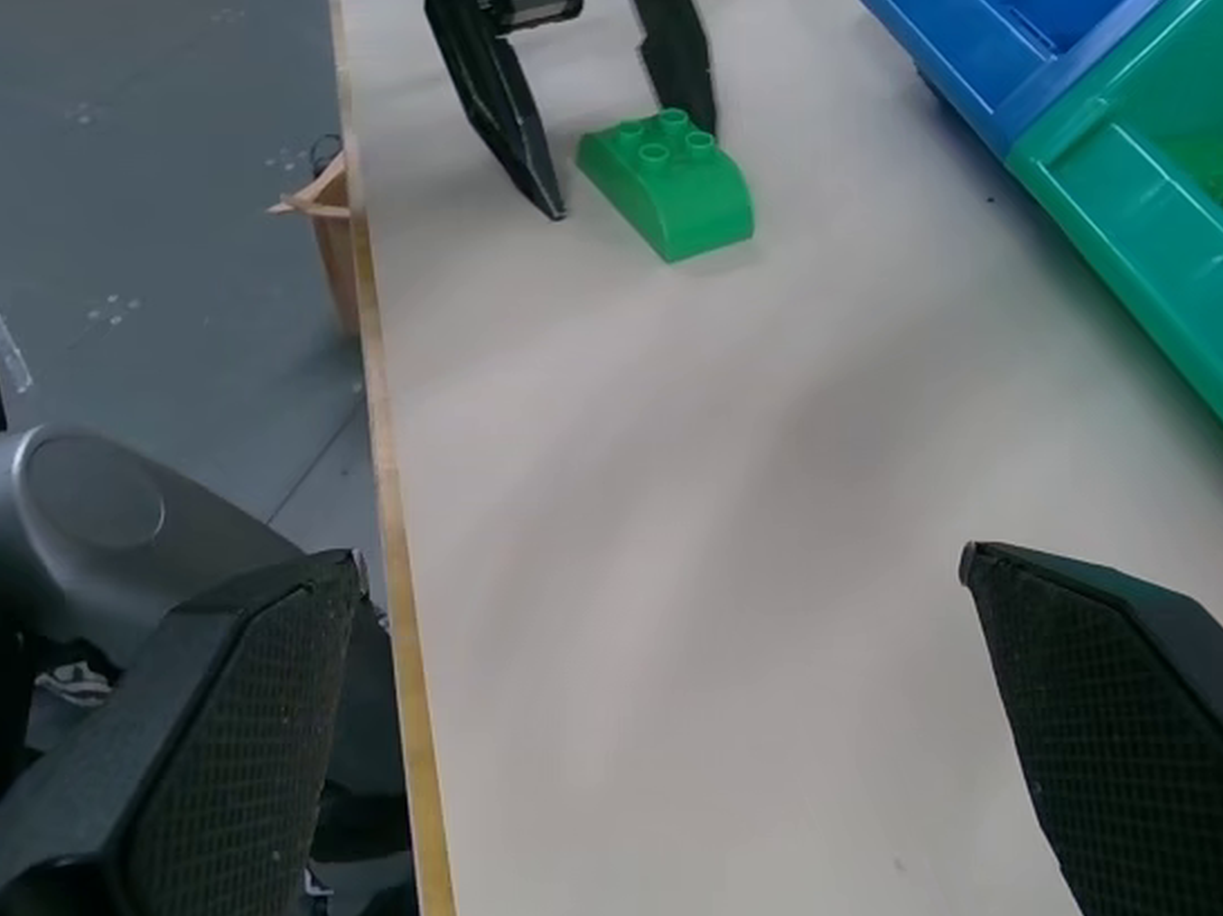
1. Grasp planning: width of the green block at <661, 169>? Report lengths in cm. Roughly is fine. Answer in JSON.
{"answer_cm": 3}
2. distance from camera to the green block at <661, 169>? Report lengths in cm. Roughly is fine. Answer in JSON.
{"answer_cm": 26}
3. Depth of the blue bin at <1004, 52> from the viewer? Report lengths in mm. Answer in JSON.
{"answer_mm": 255}
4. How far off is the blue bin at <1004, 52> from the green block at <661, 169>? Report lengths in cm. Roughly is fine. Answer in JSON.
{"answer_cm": 10}
